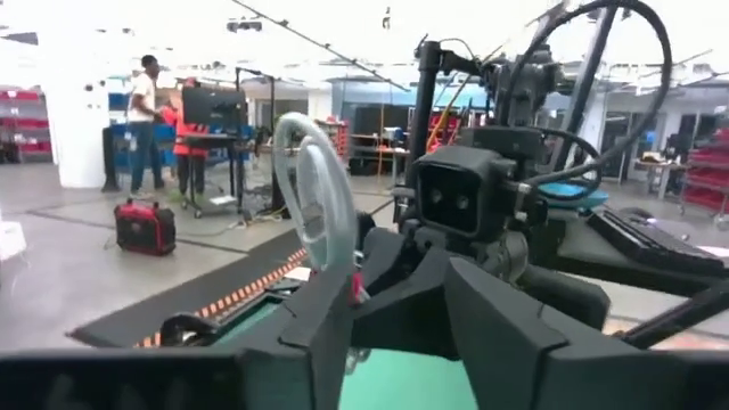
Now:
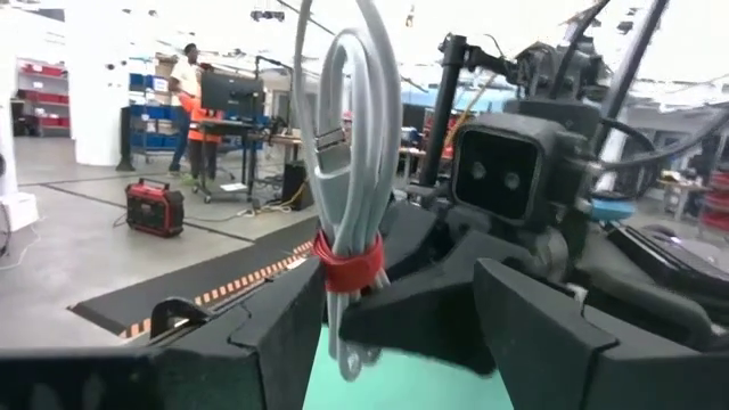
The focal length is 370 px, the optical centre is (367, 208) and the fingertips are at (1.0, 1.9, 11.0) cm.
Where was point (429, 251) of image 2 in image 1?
[403, 266]
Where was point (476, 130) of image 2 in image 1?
[429, 164]
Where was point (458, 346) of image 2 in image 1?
[430, 339]
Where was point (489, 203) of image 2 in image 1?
[448, 220]
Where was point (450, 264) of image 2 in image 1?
[415, 277]
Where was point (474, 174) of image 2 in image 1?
[433, 199]
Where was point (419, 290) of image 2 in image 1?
[391, 301]
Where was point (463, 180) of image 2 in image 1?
[425, 204]
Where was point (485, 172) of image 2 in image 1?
[442, 196]
